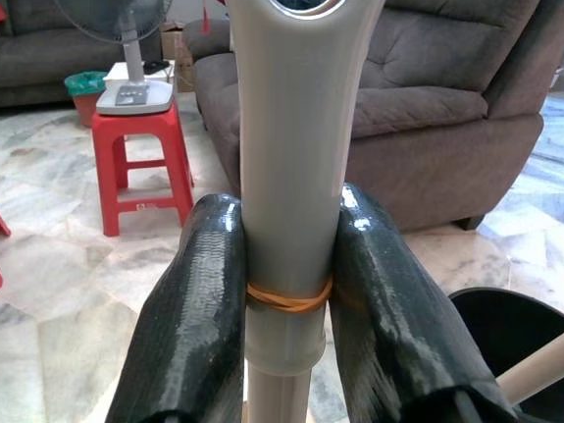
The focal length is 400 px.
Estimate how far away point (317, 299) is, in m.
0.085
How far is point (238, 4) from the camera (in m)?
0.061
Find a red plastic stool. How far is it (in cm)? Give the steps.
Pixel: (110, 129)
Endpoints: (97, 174), (188, 159)
Apparent size = sqrt((188 - 97)^2 + (174 - 159)^2) = 92 px
Real size: about 28.8 cm
Distance = focal length * real size / apparent size = 400 * 28.8 / 92 = 125.2 cm
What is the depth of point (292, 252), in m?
0.078
